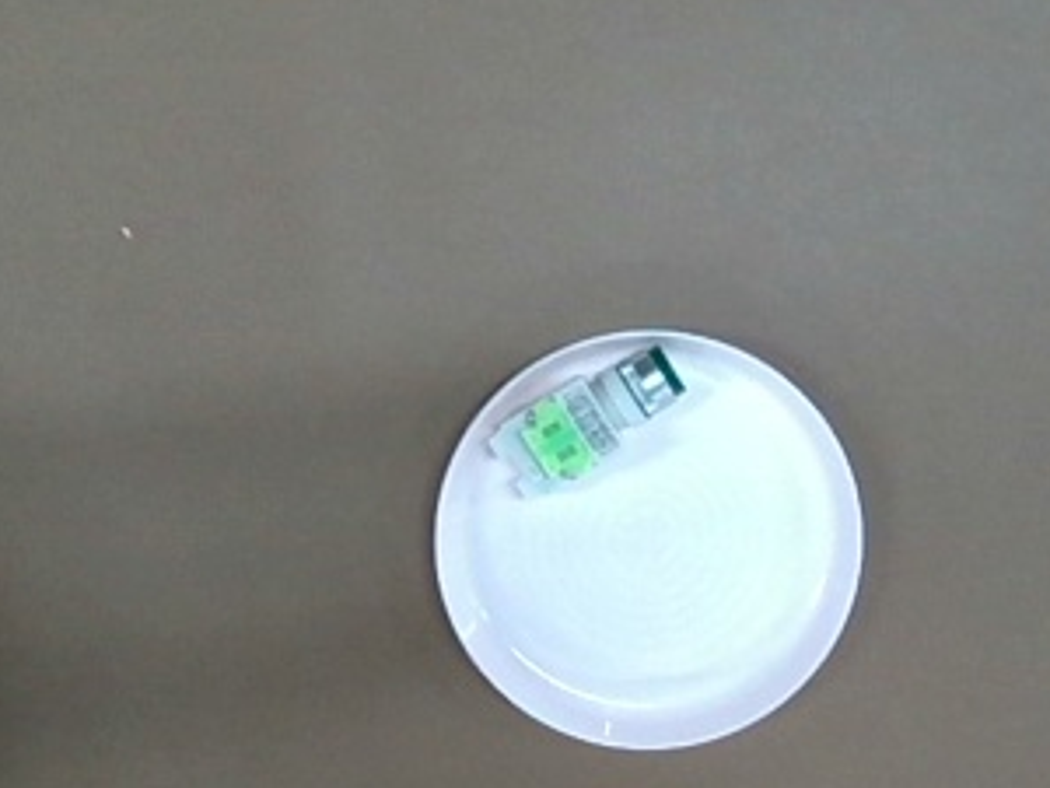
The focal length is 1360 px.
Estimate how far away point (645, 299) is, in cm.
58.4
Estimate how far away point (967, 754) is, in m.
0.62
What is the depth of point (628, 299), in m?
0.58
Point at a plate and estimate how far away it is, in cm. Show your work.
Pixel: (649, 607)
Edges: (435, 541), (859, 541)
Span in the image = 859 − 435 = 424 px
Actual span ≈ 18.4 cm
Distance = focal length × actual span / span in the image = 1360 × 18.4 / 424 = 59.0 cm
